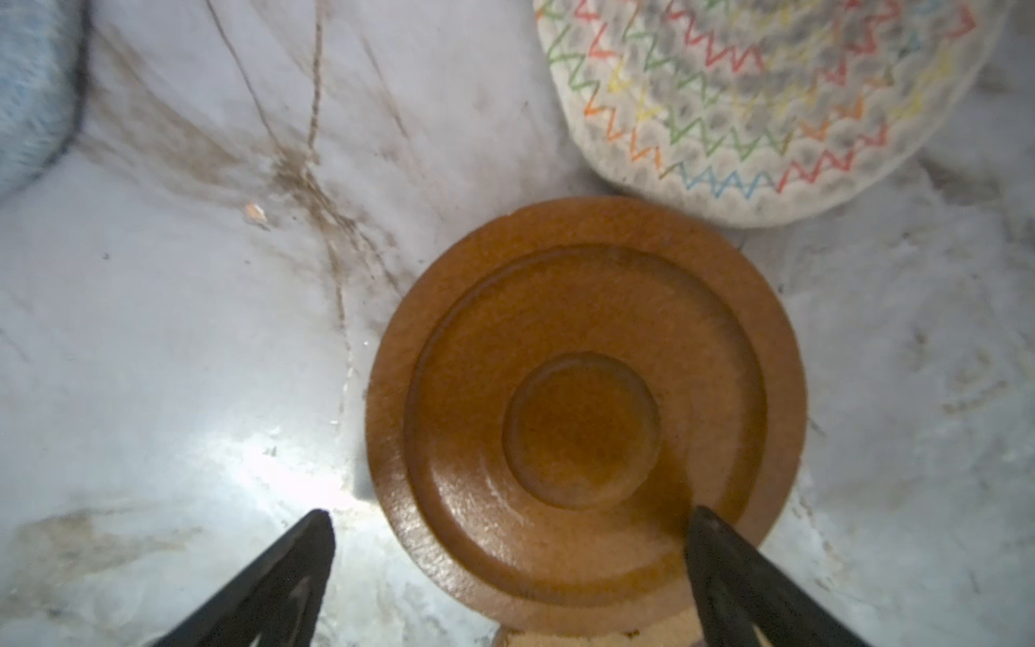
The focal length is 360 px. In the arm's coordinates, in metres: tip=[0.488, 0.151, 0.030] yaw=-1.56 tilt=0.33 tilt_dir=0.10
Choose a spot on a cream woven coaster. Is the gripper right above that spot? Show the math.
Cream woven coaster: at (773, 102)
Where the gripper would land: (506, 518)
Gap right in the picture ~ 0.061 m
Gap up in the picture ~ 0.097 m
Picture right, in the arm's axes = (cos(yaw), sin(yaw)) = (cos(-1.56), sin(-1.56)) = (0.011, -1.000)
Picture up, in the arm's axes = (-sin(yaw), cos(yaw)) = (1.000, 0.011)
Move = gap right * picture right + gap up * picture up = 0.061 * (0.011, -1.000) + 0.097 * (1.000, 0.011) = (0.098, -0.060) m
Target = tip + move = (0.488, 0.151) + (0.098, -0.060) = (0.586, 0.091) m
Length of the move = sqrt(0.098**2 + (-0.060)**2) = 0.115 m
Lined up (within 0.02 m)? 0.115 >= 0.02, so no
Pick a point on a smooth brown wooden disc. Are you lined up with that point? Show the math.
Smooth brown wooden disc: at (585, 415)
Where the gripper would land: (506, 518)
Gap right in the picture ~ 0.020 m
Gap up in the picture ~ 0.027 m
Picture right, in the arm's axes = (cos(yaw), sin(yaw)) = (cos(-1.56), sin(-1.56)) = (0.011, -1.000)
Picture up, in the arm's axes = (-sin(yaw), cos(yaw)) = (1.000, 0.011)
Move = gap right * picture right + gap up * picture up = 0.020 * (0.011, -1.000) + 0.027 * (1.000, 0.011) = (0.027, -0.020) m
Target = tip + move = (0.488, 0.151) + (0.027, -0.020) = (0.515, 0.131) m
Length of the move = sqrt(0.027**2 + (-0.020)**2) = 0.034 m
Lined up (within 0.02 m)? 0.034 >= 0.02, so no
